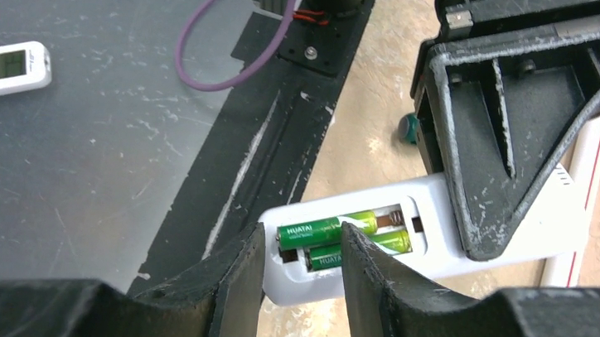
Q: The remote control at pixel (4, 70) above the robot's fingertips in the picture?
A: yes
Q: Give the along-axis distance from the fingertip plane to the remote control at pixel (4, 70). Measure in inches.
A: 8.7
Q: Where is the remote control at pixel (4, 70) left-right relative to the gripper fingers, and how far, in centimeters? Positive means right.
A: -28.9
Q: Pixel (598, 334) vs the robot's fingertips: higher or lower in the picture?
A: lower
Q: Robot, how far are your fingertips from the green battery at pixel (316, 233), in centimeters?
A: 0.7
